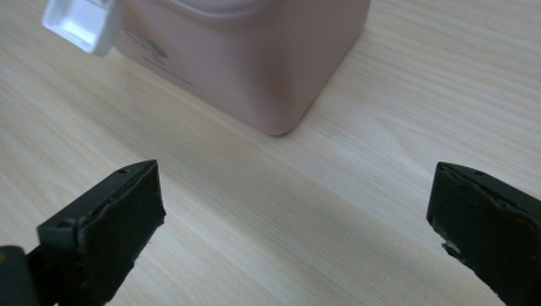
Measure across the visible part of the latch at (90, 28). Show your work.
Real size ≈ 4.0 cm
Edge pixels: (47, 28), (119, 28)
Size in the image = 119 - 47 = 72 px
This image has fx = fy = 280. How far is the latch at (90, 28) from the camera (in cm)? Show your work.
Distance from the camera = focal length * real size / size in the image = 280 * 4.0 / 72 = 15.6 cm
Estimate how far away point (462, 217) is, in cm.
7.7
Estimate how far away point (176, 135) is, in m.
0.24
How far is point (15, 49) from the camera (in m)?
0.31
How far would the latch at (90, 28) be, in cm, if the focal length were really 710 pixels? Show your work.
Distance from the camera = focal length * real size / size in the image = 710 * 4.0 / 72 = 39.4 cm
